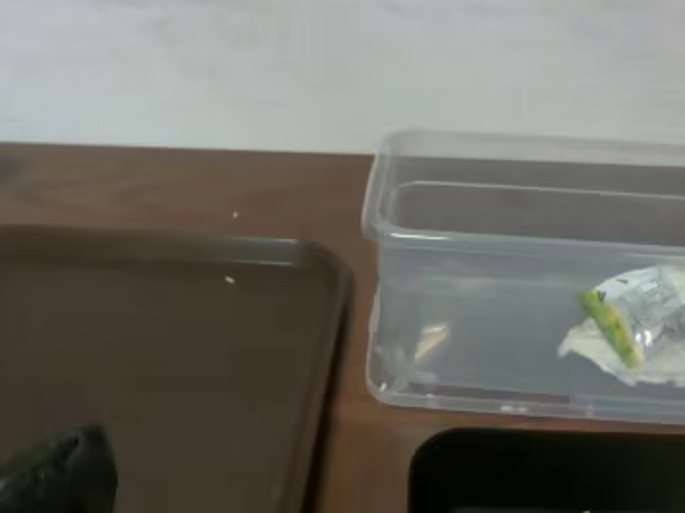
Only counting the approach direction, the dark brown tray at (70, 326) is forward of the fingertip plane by 9.8 inches.
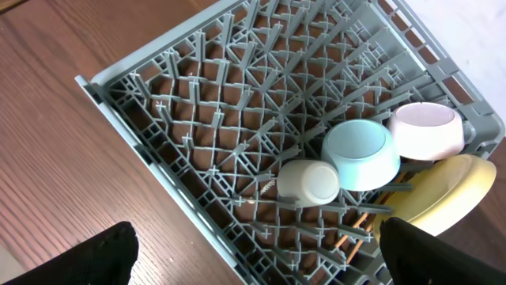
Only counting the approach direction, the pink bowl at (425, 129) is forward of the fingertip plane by 11.3 inches.
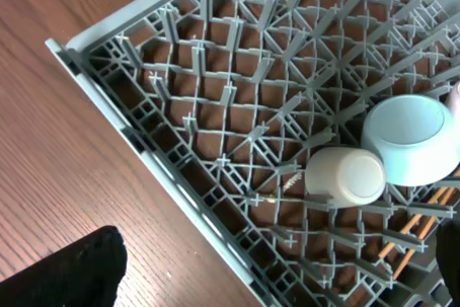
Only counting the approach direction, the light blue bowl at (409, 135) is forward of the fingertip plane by 10.0 inches.
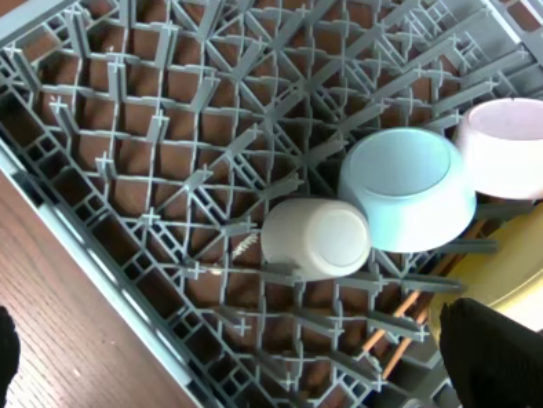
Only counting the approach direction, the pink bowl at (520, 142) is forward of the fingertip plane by 11.4 inches.
